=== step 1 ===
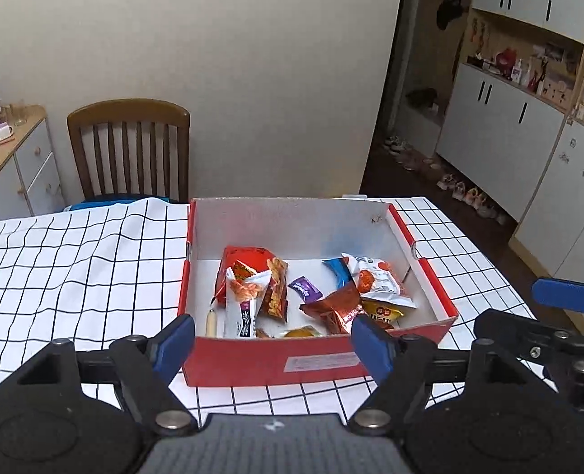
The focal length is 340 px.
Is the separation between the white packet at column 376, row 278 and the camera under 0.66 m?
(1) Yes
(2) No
1
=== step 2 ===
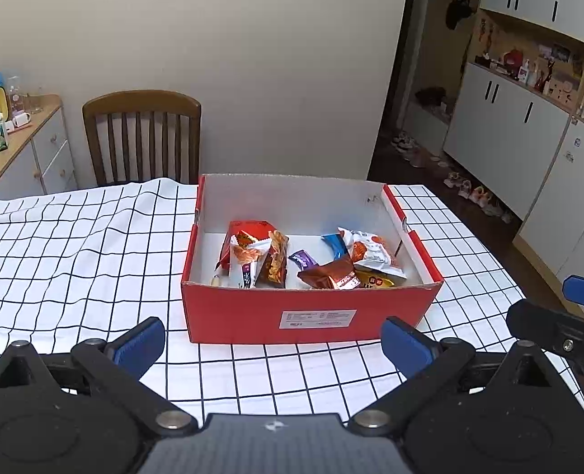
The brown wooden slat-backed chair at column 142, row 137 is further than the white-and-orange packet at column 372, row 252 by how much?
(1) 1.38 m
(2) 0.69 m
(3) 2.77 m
2
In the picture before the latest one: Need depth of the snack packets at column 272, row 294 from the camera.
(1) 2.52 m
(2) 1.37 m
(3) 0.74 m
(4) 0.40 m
4
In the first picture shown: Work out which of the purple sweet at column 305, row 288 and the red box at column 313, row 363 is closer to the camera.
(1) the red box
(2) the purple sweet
1
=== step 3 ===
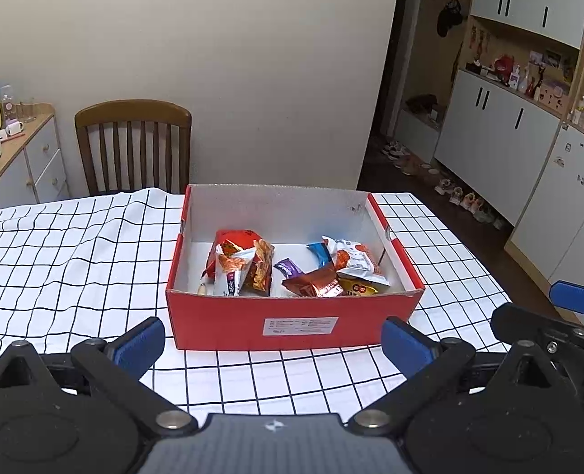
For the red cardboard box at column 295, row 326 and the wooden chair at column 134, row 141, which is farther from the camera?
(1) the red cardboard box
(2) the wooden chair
2
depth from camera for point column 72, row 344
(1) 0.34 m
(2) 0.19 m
1
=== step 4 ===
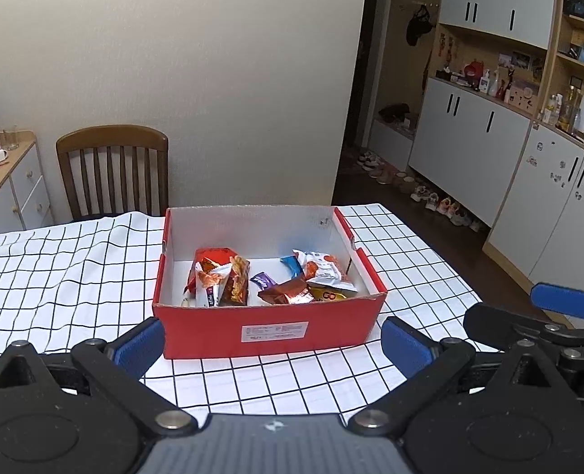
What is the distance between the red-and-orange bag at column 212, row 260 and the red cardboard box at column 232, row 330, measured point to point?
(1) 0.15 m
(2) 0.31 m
1
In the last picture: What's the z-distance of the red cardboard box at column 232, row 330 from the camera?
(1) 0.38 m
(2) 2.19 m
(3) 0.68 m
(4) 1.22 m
1
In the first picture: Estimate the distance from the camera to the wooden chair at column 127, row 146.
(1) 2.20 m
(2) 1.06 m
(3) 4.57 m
2
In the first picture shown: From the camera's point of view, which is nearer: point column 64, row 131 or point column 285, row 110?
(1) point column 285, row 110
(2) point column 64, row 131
2
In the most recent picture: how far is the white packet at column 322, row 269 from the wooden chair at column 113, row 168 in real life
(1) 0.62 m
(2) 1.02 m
2
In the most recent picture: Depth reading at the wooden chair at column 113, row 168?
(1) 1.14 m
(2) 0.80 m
1
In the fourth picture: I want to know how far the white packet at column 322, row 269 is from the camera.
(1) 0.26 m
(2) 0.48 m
2
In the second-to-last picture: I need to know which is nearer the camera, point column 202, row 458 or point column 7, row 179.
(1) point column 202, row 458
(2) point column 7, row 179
1
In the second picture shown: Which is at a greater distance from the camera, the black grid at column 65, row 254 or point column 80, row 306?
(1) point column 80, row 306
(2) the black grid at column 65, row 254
2
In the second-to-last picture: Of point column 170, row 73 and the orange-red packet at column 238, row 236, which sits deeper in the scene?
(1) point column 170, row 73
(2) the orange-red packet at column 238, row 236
1
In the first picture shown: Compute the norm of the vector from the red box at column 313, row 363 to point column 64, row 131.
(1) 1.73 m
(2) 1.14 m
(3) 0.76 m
2
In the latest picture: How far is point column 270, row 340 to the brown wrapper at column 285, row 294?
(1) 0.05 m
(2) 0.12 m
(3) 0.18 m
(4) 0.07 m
4
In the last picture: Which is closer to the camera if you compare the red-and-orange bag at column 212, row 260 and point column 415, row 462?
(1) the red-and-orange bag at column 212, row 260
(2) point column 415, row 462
2
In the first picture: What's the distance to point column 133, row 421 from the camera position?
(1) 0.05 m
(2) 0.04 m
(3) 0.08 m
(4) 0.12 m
1
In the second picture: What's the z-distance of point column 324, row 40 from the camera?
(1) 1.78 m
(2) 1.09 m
2
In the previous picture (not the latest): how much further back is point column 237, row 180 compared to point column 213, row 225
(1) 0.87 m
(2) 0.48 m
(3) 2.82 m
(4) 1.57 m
1
